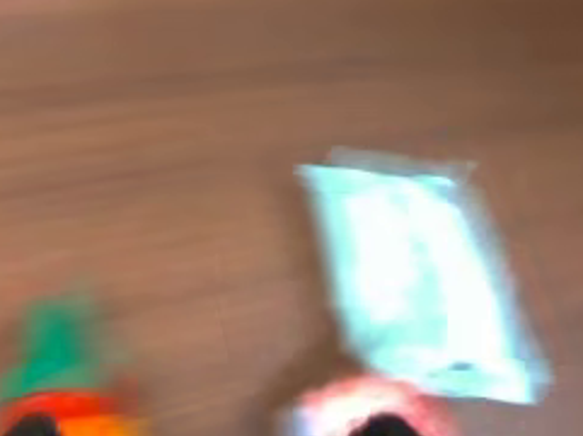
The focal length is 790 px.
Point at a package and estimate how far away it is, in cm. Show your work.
Location: (422, 287)
Opposite edges: (369, 157), (463, 396)
Apparent size = √((463 - 369)² + (396 - 157)²) = 257 px
Real size ≈ 12.5 cm
Distance = focal length × real size / apparent size = 790 × 12.5 / 257 = 38.4 cm
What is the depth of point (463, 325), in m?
0.372
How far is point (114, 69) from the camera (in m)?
0.381
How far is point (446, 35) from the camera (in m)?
0.470
